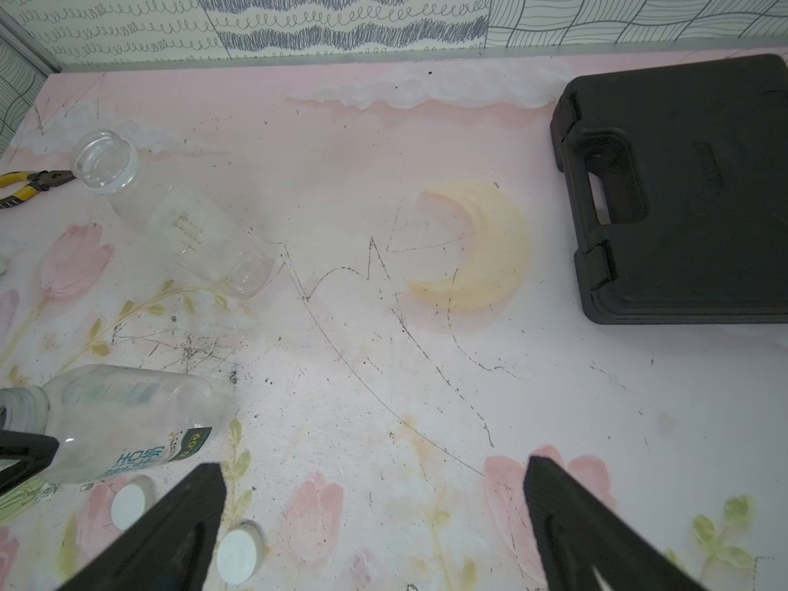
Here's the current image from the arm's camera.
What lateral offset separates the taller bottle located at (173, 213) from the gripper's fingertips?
left 15.7 cm

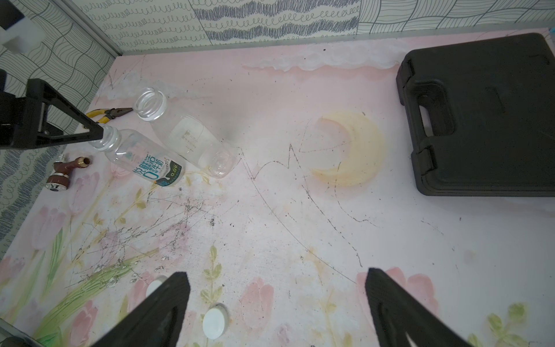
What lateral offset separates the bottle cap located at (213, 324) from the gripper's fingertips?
left 9.8 cm

